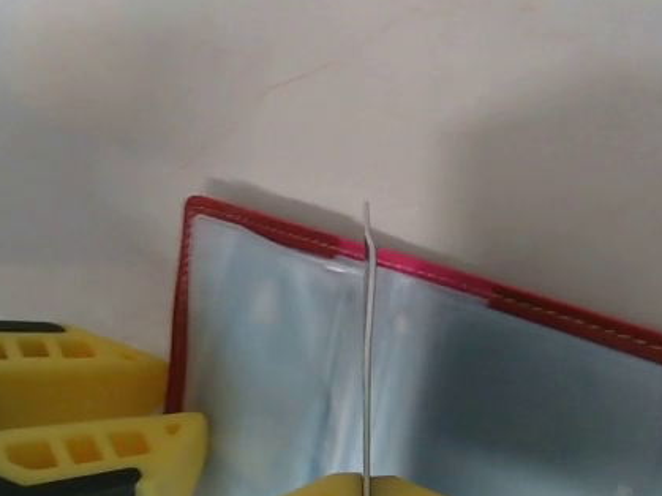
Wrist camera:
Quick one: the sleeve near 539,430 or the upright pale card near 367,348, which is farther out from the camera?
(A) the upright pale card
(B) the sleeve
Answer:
(A) the upright pale card
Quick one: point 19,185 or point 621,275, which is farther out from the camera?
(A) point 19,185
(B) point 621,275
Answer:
(A) point 19,185
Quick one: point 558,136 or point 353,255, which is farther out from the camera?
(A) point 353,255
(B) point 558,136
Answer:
(A) point 353,255
